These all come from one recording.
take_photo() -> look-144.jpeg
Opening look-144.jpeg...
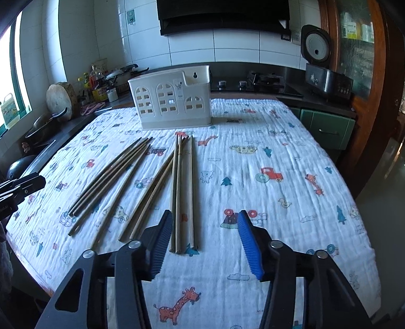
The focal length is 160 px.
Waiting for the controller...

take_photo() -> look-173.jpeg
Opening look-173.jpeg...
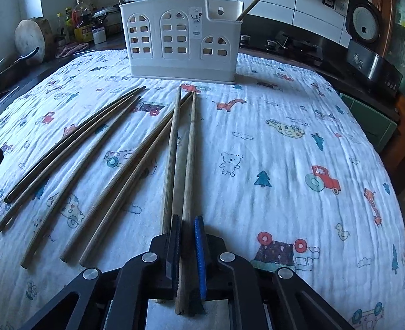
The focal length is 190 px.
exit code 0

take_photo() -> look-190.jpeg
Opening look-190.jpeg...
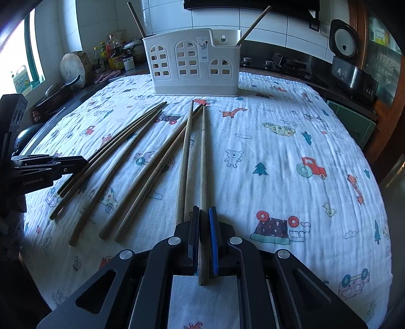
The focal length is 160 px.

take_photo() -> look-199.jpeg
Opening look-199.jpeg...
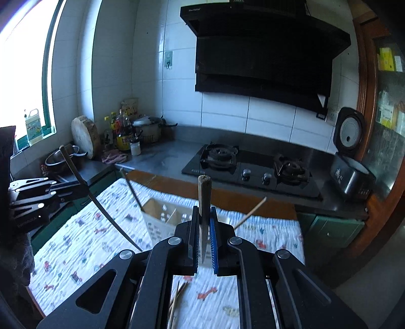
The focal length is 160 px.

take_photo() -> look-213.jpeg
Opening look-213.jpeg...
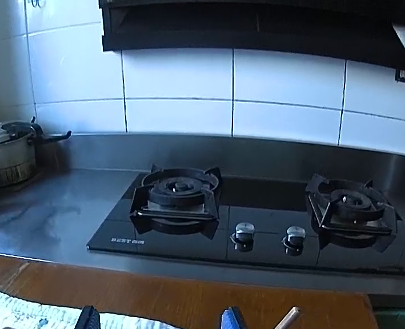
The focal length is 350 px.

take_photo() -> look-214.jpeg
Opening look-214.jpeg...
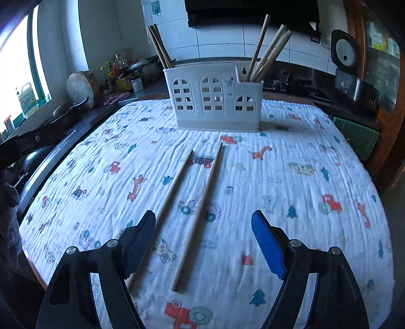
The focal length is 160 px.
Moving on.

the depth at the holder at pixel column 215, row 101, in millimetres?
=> 278
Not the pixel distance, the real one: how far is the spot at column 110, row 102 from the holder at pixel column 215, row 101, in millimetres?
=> 766
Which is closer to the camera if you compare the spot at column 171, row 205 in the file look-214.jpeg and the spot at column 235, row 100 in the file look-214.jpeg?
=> spot at column 171, row 205 in the file look-214.jpeg
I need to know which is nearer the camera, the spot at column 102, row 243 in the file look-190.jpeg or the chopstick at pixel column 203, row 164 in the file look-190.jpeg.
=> spot at column 102, row 243 in the file look-190.jpeg
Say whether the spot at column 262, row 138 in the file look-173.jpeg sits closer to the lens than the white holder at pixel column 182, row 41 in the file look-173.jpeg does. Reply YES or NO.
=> YES
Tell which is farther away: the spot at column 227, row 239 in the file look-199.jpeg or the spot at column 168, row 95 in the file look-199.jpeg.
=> spot at column 168, row 95 in the file look-199.jpeg
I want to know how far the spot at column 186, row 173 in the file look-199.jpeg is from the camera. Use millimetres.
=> 774
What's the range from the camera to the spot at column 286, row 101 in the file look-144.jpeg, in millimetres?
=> 648
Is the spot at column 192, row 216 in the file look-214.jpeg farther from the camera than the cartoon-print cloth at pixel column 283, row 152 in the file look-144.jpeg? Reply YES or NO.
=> NO
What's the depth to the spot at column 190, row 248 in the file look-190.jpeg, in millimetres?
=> 71
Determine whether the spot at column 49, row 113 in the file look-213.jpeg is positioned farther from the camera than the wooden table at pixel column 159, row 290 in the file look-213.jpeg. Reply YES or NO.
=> YES
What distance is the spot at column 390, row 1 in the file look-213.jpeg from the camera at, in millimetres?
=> 781
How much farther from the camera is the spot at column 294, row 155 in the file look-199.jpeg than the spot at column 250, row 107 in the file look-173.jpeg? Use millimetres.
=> 729
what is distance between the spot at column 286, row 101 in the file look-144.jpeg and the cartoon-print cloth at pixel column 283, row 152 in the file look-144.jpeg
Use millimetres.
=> 518
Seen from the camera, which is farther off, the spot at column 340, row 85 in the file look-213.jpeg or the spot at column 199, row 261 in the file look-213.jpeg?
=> spot at column 340, row 85 in the file look-213.jpeg
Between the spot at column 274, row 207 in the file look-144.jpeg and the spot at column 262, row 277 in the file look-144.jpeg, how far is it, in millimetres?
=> 150
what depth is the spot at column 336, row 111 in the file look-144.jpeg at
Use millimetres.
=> 607
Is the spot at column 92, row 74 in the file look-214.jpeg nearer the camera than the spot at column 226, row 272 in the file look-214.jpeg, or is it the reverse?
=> spot at column 226, row 272 in the file look-214.jpeg
